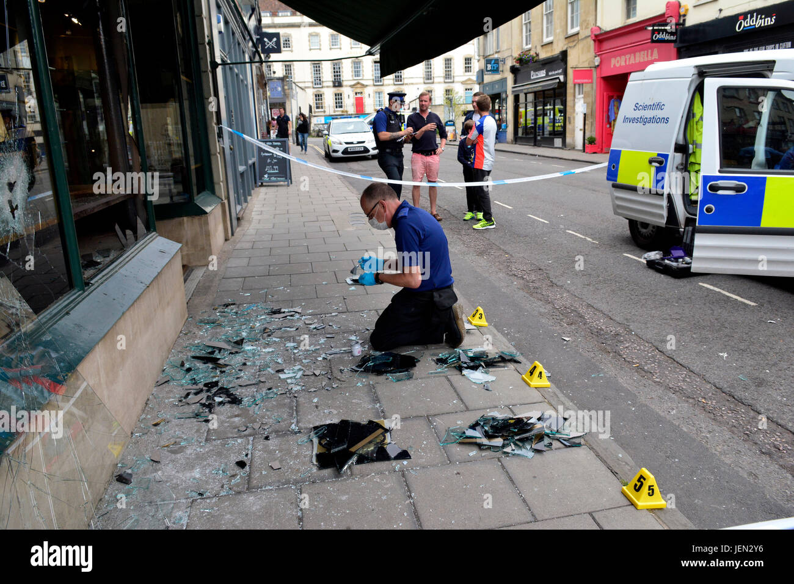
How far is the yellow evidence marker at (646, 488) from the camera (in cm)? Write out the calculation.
Edge pixels: (635, 475), (665, 507)
Real span parallel to the image plane ~ 21.1 cm
Apparent span = sqrt((665 - 635)**2 + (507 - 475)**2) = 44 px
Focal length ~ 590 px
Depth = focal length * real span / apparent span = 590 * 21.1 / 44 = 282.9 cm
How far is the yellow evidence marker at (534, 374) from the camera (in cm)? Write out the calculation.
Edge pixels: (528, 368), (549, 386)
Real span parallel to the image plane ~ 19.3 cm
Apparent span = sqrt((549 - 528)**2 + (386 - 368)**2) = 28 px
Depth = focal length * real span / apparent span = 590 * 19.3 / 28 = 406.7 cm
